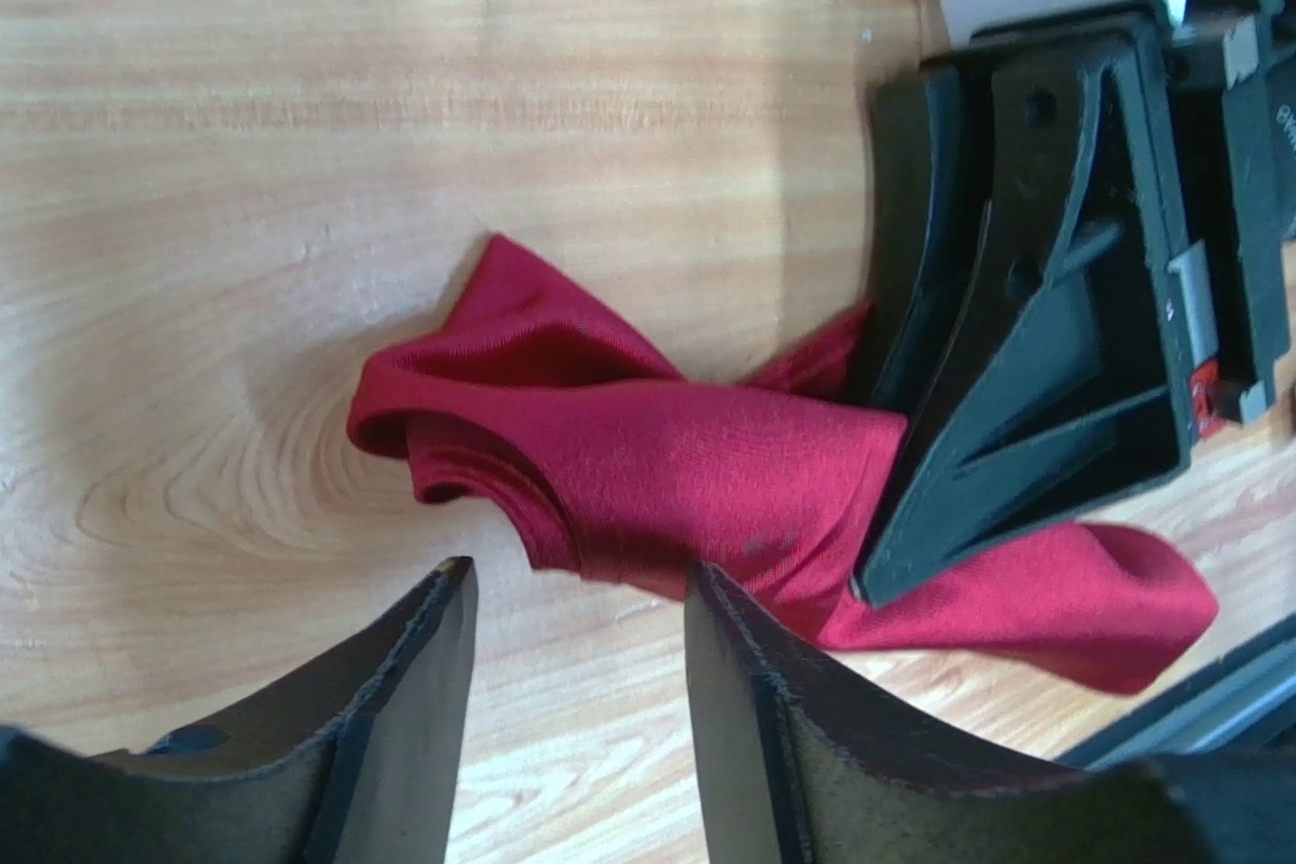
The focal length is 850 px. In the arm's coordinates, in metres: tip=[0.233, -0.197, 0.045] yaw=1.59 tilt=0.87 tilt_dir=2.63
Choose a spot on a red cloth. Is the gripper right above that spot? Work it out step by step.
Red cloth: at (650, 471)
Where the gripper would land: (550, 571)
Offset right in the picture ≈ 0.018 m
Offset up in the picture ≈ 0.019 m
Picture right, in the arm's axes = (cos(yaw), sin(yaw)) = (cos(1.59), sin(1.59)) = (-0.019, 1.000)
Picture up, in the arm's axes = (-sin(yaw), cos(yaw)) = (-1.000, -0.019)
Move = offset right * picture right + offset up * picture up = 0.018 * (-0.019, 1.000) + 0.019 * (-1.000, -0.019) = (-0.019, 0.018) m
Target = tip + move = (0.233, -0.197) + (-0.019, 0.018) = (0.214, -0.179) m
Length of the move = sqrt((-0.019)^2 + 0.018^2) = 0.026 m
Lined up (within 0.02 m)? 0.026 >= 0.02, so no
